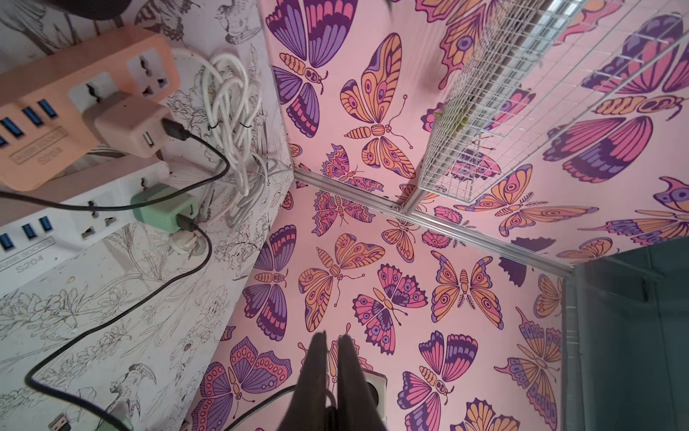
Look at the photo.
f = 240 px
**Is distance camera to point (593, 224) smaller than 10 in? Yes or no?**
No

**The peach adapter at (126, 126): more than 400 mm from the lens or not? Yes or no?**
No

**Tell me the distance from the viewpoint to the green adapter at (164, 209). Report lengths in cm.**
24.1 cm from the camera.

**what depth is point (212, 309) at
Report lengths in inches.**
Around 22.1 in.

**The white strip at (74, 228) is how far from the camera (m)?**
About 0.202 m.

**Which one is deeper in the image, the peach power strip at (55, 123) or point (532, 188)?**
Point (532, 188).

